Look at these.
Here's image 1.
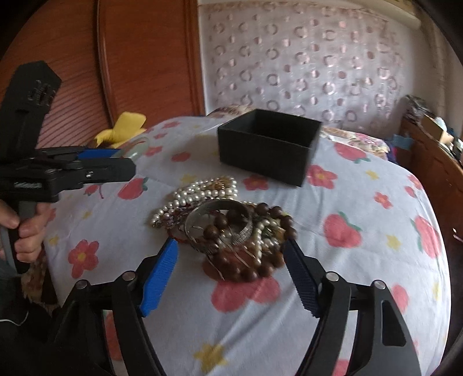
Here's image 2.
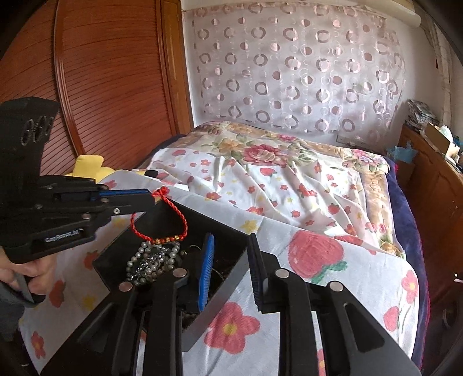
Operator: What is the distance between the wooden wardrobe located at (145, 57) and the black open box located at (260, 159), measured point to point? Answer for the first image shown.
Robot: 100.5 cm
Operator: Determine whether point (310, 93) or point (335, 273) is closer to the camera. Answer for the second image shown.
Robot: Point (335, 273)
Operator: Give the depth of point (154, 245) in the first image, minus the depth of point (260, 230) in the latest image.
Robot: -7.6 cm
